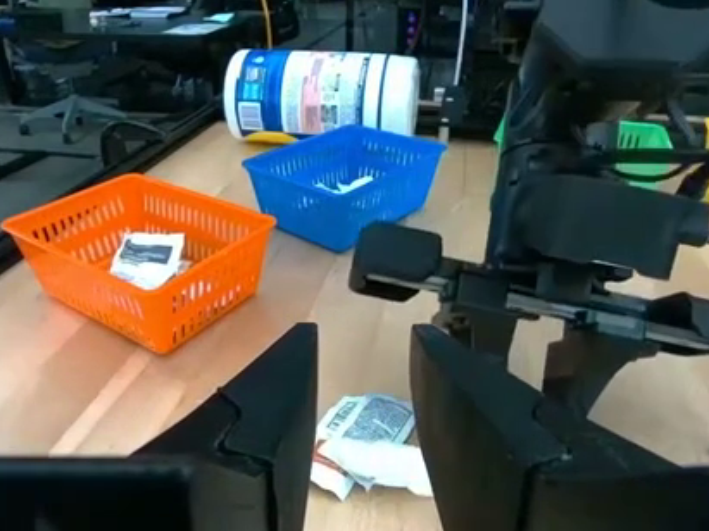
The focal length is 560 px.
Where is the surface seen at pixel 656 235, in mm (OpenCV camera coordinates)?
(116, -12, 222)

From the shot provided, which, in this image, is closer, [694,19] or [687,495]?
[687,495]

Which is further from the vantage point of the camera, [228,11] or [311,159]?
[228,11]

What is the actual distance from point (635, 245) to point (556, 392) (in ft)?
0.293

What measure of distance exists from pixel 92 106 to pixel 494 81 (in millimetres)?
2891

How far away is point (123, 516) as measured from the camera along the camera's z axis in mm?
34

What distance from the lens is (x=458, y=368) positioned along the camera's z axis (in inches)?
3.34

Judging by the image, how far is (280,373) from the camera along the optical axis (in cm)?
8.2

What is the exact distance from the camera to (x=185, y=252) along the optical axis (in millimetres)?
421

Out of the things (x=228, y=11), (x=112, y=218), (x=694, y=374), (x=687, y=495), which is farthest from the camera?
(x=228, y=11)

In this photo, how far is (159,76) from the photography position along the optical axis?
283.1 cm

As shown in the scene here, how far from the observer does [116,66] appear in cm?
288.7

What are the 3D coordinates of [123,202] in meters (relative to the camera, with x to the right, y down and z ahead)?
(-0.184, -0.050, 0.430)

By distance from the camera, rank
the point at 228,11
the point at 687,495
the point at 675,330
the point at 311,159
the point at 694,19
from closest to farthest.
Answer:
the point at 687,495
the point at 694,19
the point at 675,330
the point at 311,159
the point at 228,11

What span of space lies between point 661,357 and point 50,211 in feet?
1.360

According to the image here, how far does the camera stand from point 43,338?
345 millimetres

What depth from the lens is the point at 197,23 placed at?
1.952 metres

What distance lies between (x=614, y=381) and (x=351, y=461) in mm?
165

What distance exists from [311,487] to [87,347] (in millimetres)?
176

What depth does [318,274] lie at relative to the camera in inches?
16.62

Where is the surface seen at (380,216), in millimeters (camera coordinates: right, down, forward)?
(21, -42, 477)

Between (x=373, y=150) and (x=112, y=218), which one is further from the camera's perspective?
(x=373, y=150)

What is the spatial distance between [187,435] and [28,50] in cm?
341.7
